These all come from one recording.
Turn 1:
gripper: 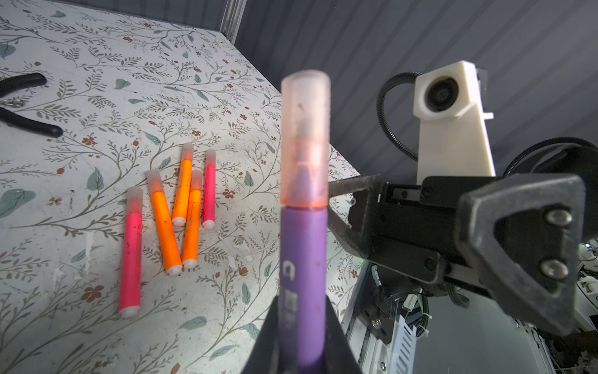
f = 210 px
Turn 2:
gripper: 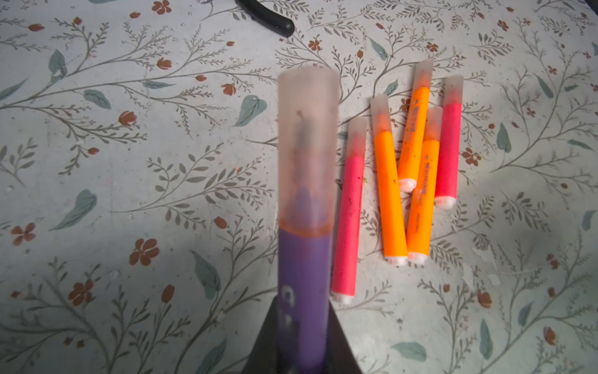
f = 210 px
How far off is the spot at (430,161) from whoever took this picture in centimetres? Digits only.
17.5
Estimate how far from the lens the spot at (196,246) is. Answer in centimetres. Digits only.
13.9
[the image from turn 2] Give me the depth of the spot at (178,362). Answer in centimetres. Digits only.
12.1
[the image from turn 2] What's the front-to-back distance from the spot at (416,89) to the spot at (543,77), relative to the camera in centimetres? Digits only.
5.1
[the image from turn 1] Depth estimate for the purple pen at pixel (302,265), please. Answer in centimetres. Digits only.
5.8
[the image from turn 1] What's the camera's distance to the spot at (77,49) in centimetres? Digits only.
34.0
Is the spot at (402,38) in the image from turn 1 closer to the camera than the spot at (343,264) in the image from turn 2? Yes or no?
no
